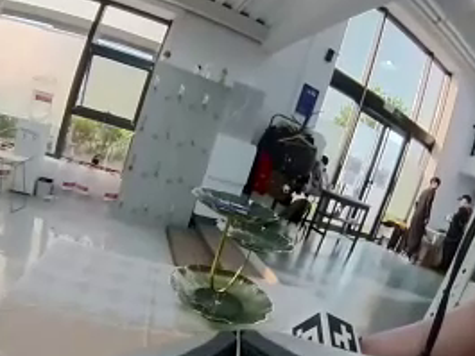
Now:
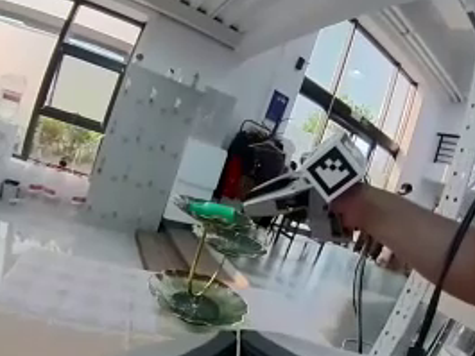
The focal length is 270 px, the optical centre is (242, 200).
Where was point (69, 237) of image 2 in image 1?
[102, 232]
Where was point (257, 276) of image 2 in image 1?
[287, 273]
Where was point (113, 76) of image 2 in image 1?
[142, 74]
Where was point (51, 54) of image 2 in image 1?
[80, 55]
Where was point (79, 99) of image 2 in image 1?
[110, 98]
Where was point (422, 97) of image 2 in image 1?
[457, 87]
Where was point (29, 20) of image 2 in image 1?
[57, 23]
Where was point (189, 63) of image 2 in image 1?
[216, 59]
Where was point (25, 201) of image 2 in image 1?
[59, 198]
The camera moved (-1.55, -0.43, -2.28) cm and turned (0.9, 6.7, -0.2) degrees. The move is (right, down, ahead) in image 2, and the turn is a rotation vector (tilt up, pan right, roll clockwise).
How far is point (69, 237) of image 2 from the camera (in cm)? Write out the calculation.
In image 1: (102, 232)
Lens distortion: too large to triangulate
Depth ≈ 234.6 cm
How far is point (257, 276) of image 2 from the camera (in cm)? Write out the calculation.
In image 1: (287, 273)
Lens distortion: small
Without the rotation = (287, 273) rotated by (-0.9, -6.7, 0.2) degrees = (255, 277)
Disparity in x = 255 − 257 = -2 px, too small to triangulate
Depth ≈ 264.8 cm
